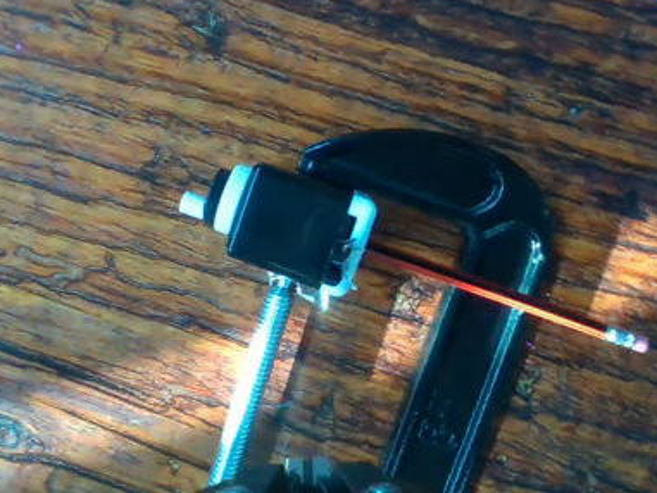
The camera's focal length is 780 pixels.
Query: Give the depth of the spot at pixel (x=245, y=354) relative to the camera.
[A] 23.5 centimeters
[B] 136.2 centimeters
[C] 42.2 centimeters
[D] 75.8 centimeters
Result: C
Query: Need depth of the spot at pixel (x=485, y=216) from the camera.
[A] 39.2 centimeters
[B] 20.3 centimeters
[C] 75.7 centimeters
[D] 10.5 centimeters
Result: A
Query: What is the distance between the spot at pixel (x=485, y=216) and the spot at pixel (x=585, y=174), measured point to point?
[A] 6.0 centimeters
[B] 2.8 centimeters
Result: A
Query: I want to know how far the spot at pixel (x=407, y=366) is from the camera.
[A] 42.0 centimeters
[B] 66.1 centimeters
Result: A
